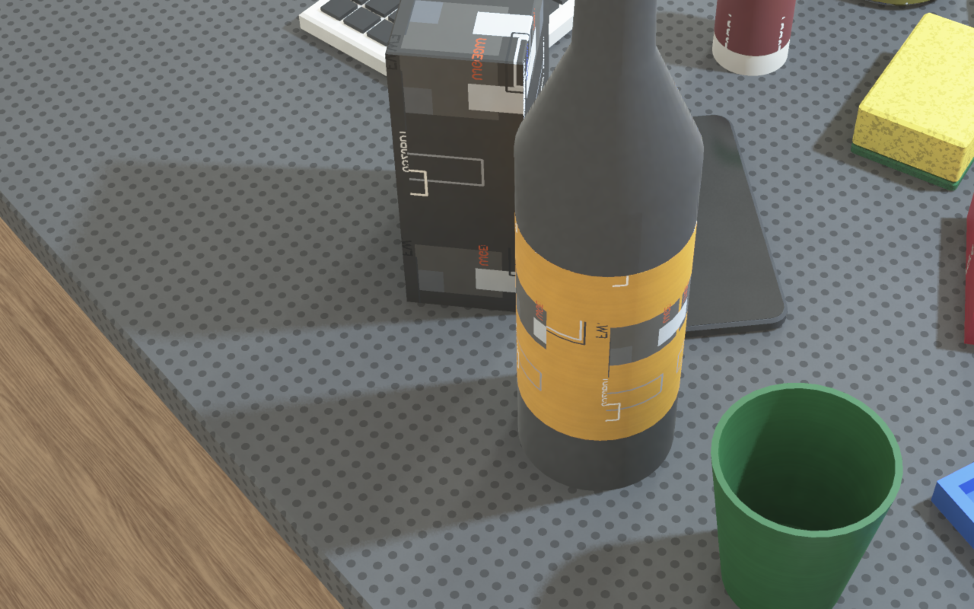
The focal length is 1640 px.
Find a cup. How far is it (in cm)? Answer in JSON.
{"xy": [800, 485], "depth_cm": 73.4}
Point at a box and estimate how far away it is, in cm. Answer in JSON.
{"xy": [462, 141], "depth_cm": 76.0}
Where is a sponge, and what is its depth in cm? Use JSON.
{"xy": [923, 106], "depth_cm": 89.1}
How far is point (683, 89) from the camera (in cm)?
95.7
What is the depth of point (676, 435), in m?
0.793
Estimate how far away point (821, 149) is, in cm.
92.1
